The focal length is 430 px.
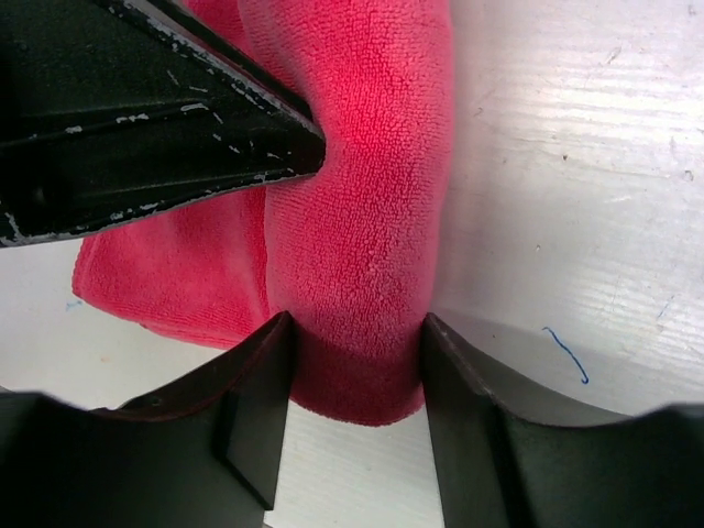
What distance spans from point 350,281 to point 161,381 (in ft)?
0.529

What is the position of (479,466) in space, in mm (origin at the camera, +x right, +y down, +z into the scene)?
(21, 35, 76)

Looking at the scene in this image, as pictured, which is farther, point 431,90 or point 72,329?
point 72,329

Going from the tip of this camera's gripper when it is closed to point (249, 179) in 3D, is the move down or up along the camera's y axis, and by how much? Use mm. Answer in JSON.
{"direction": "up", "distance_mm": 43}

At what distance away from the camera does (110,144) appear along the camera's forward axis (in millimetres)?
102

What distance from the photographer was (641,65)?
0.127m

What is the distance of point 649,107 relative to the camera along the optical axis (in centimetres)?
12.8

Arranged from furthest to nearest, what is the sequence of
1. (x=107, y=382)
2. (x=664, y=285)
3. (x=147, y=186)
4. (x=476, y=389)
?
(x=107, y=382), (x=664, y=285), (x=147, y=186), (x=476, y=389)

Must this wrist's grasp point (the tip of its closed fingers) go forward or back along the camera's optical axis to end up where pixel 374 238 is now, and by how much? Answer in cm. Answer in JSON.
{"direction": "back", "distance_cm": 2.4}

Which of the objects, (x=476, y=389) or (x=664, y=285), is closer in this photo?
(x=476, y=389)

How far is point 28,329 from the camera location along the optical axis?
0.901 ft

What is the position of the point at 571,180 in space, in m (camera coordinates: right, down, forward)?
(0.069, -0.029, 0.140)

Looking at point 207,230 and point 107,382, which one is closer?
point 207,230

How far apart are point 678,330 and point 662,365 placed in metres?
0.013

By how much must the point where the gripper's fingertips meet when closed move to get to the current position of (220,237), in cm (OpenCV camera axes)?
(-5.7, -3.2, 3.0)

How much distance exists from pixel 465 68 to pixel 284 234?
8.3cm

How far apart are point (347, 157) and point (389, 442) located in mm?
124

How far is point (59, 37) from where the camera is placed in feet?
0.295

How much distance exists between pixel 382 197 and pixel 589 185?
70 millimetres

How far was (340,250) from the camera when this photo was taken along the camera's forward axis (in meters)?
0.127

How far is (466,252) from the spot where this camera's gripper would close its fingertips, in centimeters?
4.8

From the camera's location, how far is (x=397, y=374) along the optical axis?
0.137 meters

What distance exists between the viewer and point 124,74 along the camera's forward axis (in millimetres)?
96

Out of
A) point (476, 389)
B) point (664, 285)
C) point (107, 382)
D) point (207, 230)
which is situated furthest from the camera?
point (107, 382)

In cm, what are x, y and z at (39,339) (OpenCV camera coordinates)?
(-20.5, 4.4, 27.2)

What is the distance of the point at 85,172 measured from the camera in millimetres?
104

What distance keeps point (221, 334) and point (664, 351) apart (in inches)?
6.56
